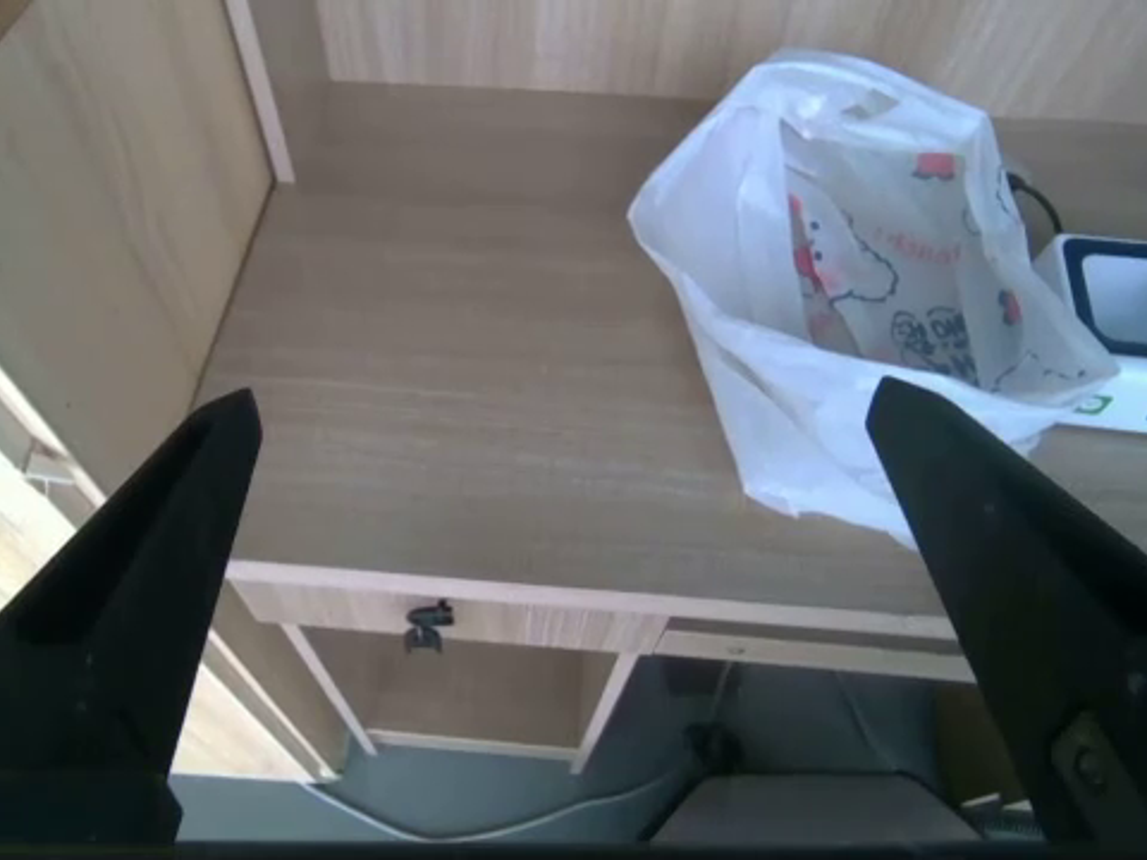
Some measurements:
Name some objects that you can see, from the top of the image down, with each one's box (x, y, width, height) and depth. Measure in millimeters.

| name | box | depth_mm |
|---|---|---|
| white plastic bag | [628, 50, 488, 495] | 568 |
| small black object | [404, 600, 50, 52] | 486 |

